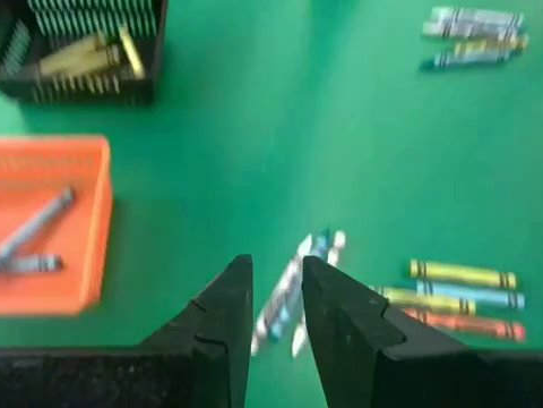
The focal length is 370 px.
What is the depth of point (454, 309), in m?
0.26
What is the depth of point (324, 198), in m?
0.30
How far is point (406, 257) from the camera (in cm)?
27.8
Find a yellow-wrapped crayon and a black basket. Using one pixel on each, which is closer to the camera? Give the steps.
Yellow-wrapped crayon: pixel (427, 270), depth ≈ 26.9 cm
Black basket: pixel (29, 27), depth ≈ 34.8 cm
Compare the depths: 26.9 < 34.8
Closer: yellow-wrapped crayon
